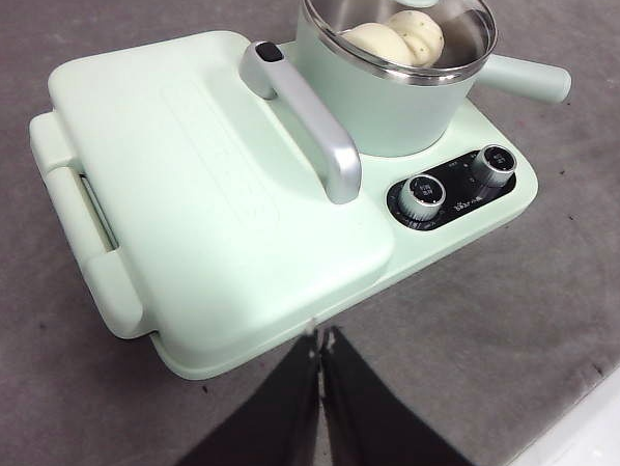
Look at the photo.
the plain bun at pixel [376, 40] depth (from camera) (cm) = 36
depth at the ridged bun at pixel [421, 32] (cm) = 37
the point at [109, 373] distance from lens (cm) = 33
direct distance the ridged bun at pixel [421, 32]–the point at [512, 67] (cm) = 9
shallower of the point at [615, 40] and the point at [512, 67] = point at [512, 67]
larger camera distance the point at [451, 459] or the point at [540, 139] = point at [540, 139]
